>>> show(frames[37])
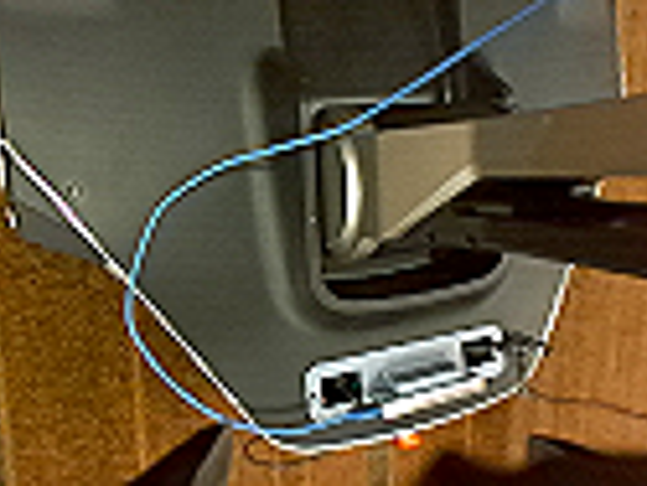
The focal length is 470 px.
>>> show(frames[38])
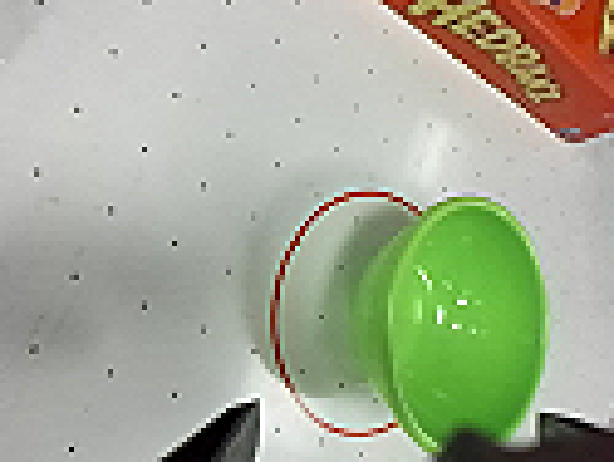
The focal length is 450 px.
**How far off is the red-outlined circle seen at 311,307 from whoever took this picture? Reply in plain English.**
The red-outlined circle seen at 311,307 appears at a camera distance of 21.2 cm.

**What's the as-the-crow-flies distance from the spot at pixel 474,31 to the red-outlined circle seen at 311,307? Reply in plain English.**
The distance from the spot at pixel 474,31 to the red-outlined circle seen at 311,307 is 18.3 cm.

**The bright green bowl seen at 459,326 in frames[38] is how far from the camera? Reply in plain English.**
Measured from the camera, the bright green bowl seen at 459,326 in frames[38] is 23.7 cm away.

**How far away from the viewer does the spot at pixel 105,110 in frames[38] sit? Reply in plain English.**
The camera is separated from the spot at pixel 105,110 in frames[38] by 16.6 cm.

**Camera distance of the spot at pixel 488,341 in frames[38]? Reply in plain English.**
From the lens, the spot at pixel 488,341 in frames[38] is about 23.3 cm away.

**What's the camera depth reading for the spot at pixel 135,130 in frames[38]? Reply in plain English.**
The camera sees the spot at pixel 135,130 in frames[38] at a depth of 17.2 cm.

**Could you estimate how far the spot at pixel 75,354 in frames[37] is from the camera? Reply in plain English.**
The z-distance from the camera to the spot at pixel 75,354 in frames[37] is 64.1 cm.

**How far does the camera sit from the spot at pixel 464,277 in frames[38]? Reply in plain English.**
Measured from the camera, the spot at pixel 464,277 in frames[38] is 23.6 cm away.

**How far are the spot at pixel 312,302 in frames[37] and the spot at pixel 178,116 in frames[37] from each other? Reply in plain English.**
As the crow flies, the spot at pixel 312,302 in frames[37] to the spot at pixel 178,116 in frames[37] is 18.9 cm.

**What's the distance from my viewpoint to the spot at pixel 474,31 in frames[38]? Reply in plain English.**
The spot at pixel 474,31 in frames[38] is at a depth of 25.4 cm.

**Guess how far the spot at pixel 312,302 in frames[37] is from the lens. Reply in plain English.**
The depth of the spot at pixel 312,302 in frames[37] is 40.3 cm.

